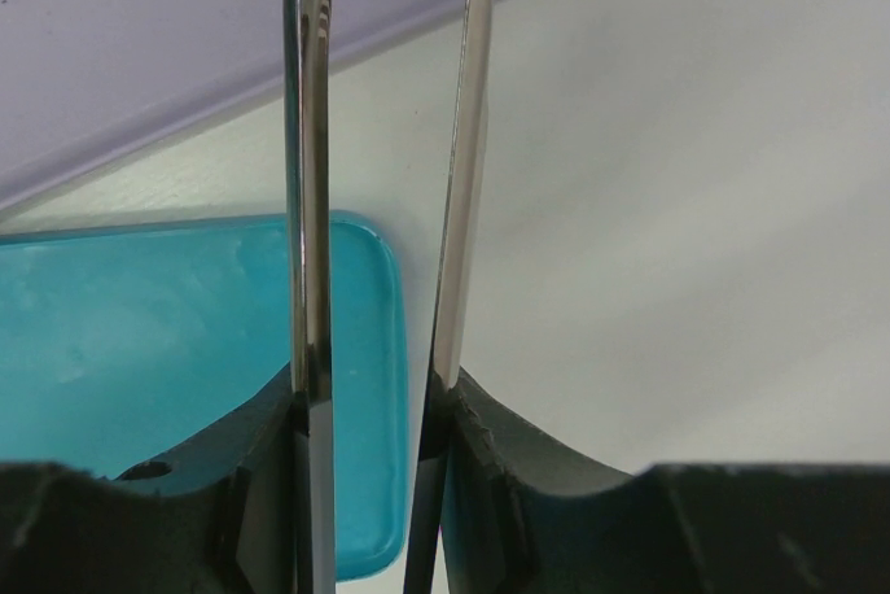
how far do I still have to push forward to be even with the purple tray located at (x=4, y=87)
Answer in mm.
About 74 millimeters.

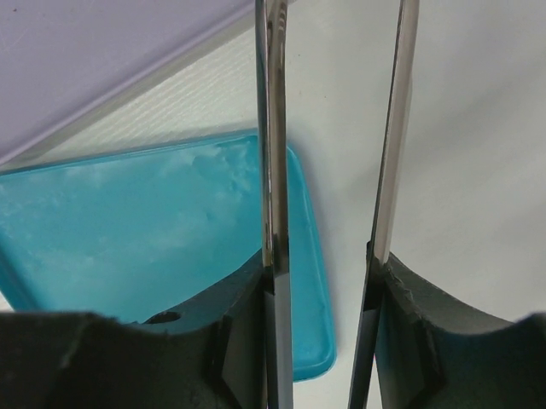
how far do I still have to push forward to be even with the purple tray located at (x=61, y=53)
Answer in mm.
About 81 millimeters.

